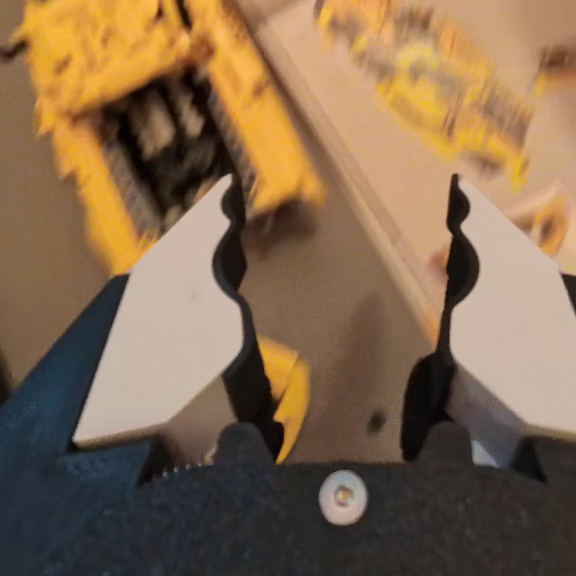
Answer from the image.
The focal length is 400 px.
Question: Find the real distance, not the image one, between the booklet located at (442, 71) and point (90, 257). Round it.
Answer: about 10 in

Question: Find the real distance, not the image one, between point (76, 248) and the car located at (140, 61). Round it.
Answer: about 5 in

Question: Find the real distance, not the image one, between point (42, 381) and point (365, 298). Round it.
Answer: about 7 in

